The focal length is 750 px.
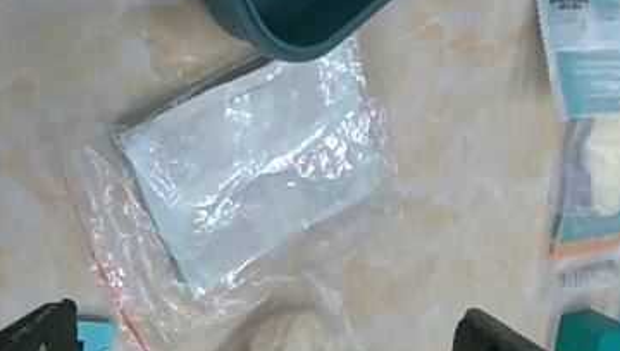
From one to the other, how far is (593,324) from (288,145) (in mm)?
211

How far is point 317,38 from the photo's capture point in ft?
0.771

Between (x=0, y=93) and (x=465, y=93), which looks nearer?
(x=0, y=93)

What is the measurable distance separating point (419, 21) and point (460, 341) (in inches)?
6.98

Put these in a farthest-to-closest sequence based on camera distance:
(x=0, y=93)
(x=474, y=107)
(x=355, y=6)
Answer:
(x=474, y=107) > (x=355, y=6) > (x=0, y=93)

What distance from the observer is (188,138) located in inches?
9.76

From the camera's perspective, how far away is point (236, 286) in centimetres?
27.3

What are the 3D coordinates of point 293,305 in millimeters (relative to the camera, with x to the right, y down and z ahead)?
(-7, 51, 292)

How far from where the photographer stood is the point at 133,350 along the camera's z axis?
25.6 cm

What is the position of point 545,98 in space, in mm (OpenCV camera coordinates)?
(105, -34, 345)

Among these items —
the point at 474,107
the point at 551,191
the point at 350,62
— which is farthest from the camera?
the point at 551,191

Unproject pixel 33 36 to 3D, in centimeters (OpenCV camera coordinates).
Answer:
(-8.1, -4.0, 21.5)

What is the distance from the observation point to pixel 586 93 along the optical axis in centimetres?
32.7

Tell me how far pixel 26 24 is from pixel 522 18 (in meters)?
0.205

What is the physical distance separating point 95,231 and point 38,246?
1.9 centimetres

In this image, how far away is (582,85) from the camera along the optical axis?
1.069 feet

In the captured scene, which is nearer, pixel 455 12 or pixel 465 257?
pixel 455 12

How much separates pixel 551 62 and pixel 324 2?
0.383 feet

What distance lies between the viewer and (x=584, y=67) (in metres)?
0.328

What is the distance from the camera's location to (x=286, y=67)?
0.846 feet

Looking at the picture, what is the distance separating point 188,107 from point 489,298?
0.609 feet

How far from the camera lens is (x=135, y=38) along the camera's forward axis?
23.2 cm

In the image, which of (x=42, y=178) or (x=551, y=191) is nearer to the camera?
(x=42, y=178)
